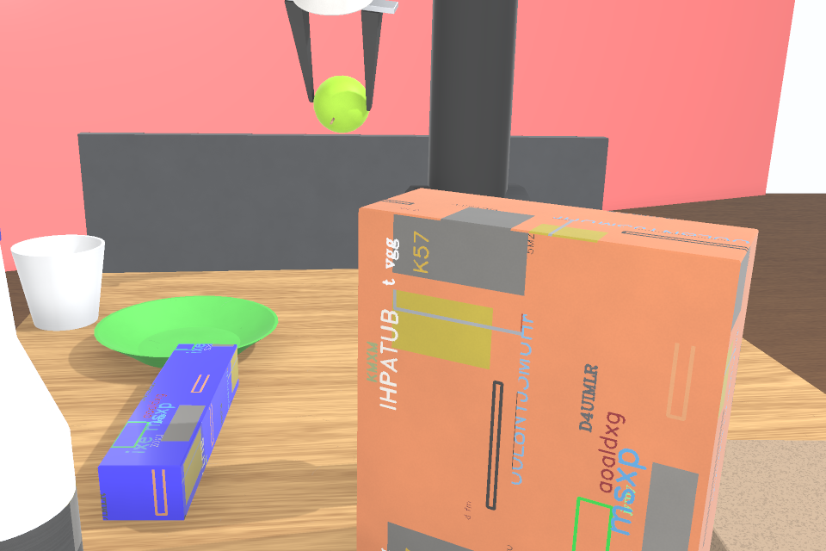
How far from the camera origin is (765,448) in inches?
21.13

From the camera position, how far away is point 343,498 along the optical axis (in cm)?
51.3

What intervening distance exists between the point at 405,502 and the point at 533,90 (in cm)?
421.1

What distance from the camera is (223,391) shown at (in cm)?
60.3

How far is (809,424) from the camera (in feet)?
2.064

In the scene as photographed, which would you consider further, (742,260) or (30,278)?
(30,278)

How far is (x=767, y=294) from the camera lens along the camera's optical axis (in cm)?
335.1

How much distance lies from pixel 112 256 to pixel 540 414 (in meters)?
0.902

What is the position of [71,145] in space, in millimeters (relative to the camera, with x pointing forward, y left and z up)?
(3375, 1436, 549)

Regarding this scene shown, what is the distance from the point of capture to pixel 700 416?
0.325 metres

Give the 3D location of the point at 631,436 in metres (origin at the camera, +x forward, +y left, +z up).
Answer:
(0.342, -0.093, -0.068)

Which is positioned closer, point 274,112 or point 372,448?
point 372,448

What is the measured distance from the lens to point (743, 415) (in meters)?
0.642

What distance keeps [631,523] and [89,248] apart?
651 mm

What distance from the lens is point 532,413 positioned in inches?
14.24

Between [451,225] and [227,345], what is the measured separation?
353 millimetres

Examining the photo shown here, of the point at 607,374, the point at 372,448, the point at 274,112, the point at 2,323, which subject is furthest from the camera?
the point at 274,112
